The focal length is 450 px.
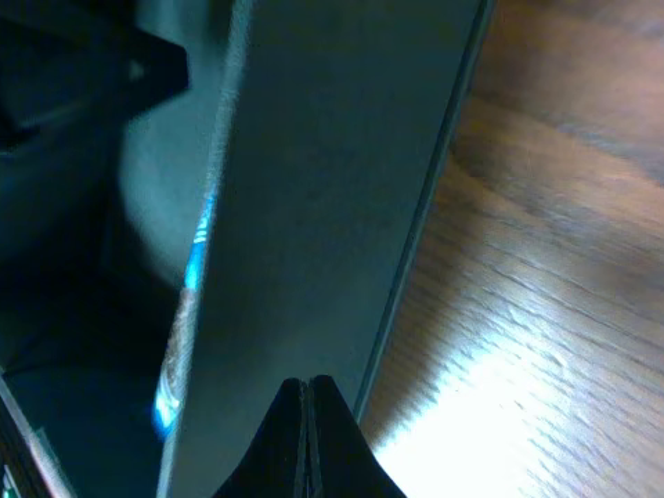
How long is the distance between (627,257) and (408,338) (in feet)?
0.209

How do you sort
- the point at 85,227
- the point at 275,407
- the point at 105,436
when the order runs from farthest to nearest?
1. the point at 85,227
2. the point at 105,436
3. the point at 275,407

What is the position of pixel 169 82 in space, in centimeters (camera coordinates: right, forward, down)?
(-5.4, 14.5, -5.5)

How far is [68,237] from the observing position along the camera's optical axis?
255mm

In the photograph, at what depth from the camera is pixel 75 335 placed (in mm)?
227

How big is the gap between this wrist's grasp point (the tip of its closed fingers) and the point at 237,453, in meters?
0.034

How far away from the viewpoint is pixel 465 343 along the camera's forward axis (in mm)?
134

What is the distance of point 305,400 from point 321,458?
22mm

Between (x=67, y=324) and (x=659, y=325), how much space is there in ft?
0.828

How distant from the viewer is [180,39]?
0.655 feet

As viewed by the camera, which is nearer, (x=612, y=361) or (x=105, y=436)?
(x=612, y=361)

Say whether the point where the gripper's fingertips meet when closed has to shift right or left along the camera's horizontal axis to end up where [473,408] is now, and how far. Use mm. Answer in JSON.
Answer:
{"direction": "right", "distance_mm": 48}

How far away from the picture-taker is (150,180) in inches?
9.04

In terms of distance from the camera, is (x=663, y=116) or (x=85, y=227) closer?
(x=663, y=116)

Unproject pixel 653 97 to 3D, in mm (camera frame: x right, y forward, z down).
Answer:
(71, 103, -33)

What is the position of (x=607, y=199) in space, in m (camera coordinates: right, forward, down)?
(0.065, 0.110, -0.012)

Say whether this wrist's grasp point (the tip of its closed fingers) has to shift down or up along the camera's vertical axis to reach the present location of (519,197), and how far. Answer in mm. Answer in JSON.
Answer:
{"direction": "up", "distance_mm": 48}

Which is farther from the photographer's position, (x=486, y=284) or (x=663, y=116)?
(x=486, y=284)

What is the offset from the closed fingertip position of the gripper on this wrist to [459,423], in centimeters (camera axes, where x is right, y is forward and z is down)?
(4.5, 4.3, 1.8)

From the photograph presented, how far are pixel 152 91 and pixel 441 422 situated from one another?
0.140m

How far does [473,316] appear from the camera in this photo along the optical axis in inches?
5.20

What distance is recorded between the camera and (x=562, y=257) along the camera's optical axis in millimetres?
117

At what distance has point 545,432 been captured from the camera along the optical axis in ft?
0.403

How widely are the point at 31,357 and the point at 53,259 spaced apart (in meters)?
0.069

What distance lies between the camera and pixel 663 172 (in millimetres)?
103

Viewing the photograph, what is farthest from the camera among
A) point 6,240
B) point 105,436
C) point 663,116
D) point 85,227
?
point 85,227

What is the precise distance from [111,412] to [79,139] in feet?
0.397
